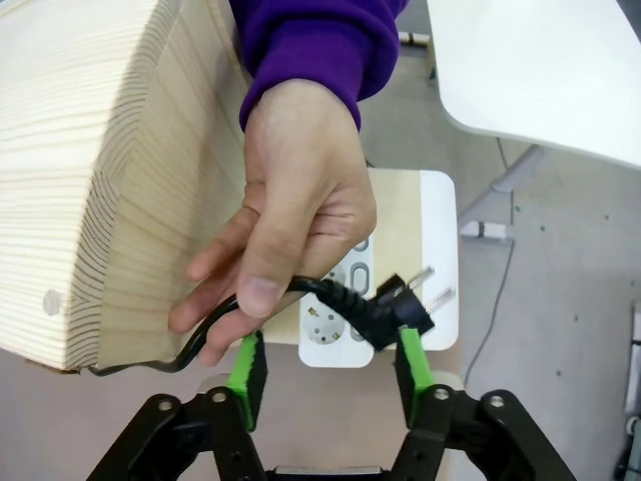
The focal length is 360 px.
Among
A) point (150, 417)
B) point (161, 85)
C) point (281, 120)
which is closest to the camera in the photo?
point (150, 417)

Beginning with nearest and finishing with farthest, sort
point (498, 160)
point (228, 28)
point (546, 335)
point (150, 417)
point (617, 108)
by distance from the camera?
point (150, 417), point (228, 28), point (617, 108), point (546, 335), point (498, 160)

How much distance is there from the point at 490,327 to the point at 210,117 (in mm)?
1319

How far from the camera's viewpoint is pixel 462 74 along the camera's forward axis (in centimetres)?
50.0

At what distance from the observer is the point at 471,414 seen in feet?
0.31

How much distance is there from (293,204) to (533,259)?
144.1 centimetres

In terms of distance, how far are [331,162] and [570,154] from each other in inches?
69.31

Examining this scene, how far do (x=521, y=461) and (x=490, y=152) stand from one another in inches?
61.04

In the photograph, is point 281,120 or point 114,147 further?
point 281,120

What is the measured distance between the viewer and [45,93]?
0.347ft

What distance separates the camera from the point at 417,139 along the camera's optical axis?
4.630 feet

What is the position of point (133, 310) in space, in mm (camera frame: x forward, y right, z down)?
(131, -75, 25)

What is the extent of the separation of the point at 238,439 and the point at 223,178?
17.8 cm

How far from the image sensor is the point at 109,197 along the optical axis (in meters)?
0.11

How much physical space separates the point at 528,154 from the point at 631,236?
3.980ft

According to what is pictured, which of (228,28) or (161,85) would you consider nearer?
(161,85)

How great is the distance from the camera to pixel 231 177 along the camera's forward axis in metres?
0.24

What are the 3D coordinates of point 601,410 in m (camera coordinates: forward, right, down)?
(1.130, 1.234, 0.713)

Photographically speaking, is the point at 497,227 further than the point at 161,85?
Yes

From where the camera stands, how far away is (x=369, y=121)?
1.44 m

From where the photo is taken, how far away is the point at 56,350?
8.6 centimetres

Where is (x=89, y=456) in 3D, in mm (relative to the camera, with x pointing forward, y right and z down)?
(382, -333, 300)

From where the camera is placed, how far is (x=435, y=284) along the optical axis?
0.37 m
